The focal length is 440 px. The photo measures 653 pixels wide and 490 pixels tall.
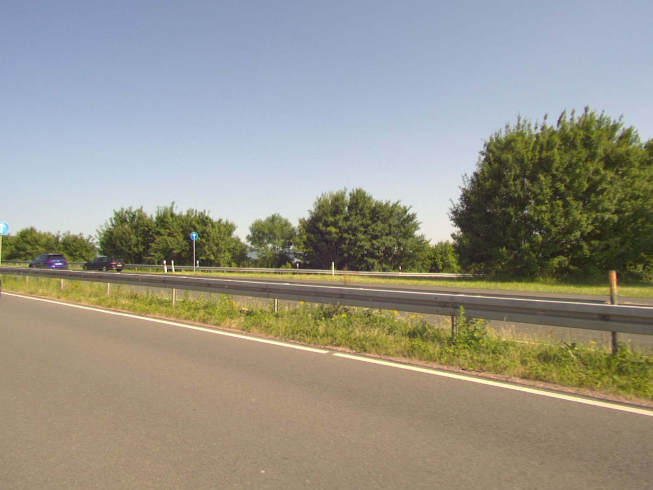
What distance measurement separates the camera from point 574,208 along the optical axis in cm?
2829

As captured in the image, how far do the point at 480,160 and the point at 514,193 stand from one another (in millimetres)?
4086

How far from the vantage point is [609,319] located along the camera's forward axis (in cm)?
531

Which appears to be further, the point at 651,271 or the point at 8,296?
the point at 651,271

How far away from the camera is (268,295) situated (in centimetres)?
905

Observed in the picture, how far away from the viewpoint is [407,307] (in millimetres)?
6978

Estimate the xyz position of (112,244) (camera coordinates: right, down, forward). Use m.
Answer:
(-25.54, -0.07, 51.49)

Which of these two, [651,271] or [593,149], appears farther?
[651,271]

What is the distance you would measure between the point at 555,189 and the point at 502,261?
21.3 feet

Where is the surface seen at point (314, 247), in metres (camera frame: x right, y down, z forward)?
(-1.26, 0.28, 46.32)

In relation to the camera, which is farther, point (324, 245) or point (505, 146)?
point (324, 245)

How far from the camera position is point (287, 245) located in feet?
156

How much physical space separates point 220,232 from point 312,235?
10064 mm

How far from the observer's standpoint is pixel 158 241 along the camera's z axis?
48.9 m

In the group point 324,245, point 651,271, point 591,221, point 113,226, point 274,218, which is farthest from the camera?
point 113,226

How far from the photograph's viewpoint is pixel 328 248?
45.4 m

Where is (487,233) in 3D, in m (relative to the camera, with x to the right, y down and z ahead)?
(9.58, -0.64, 26.67)

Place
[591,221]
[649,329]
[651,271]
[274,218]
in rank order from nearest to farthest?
[649,329]
[591,221]
[651,271]
[274,218]

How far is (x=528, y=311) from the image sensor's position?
19.3ft

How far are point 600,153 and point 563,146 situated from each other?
6.81 feet

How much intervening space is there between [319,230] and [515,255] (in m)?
20.8

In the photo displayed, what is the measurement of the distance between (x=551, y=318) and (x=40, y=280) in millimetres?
20107

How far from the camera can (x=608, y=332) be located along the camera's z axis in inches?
212
